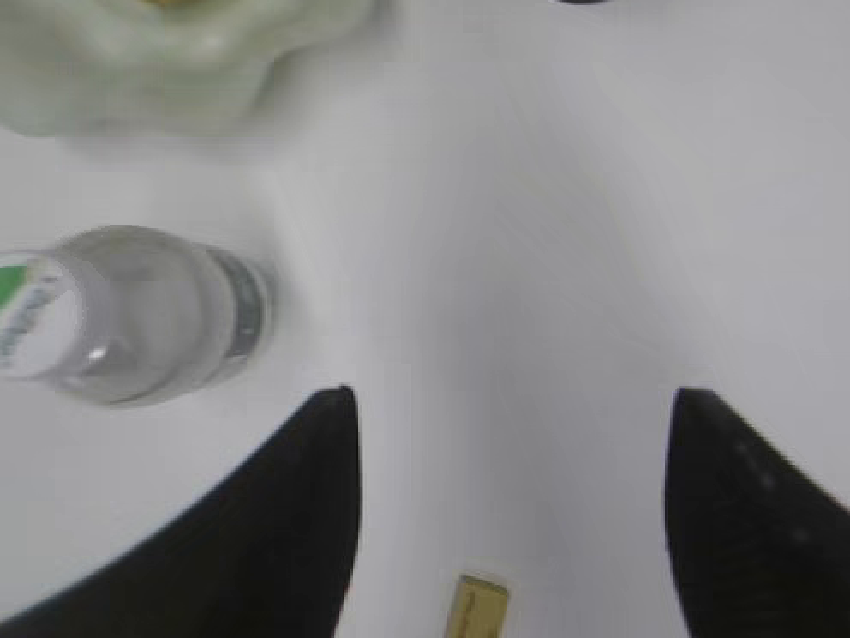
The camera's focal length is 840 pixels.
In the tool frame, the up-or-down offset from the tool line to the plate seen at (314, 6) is 1.3 inches up.
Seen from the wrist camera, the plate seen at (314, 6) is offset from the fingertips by 3.1 inches left.
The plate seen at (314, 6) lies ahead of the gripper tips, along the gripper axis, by 10.2 inches.
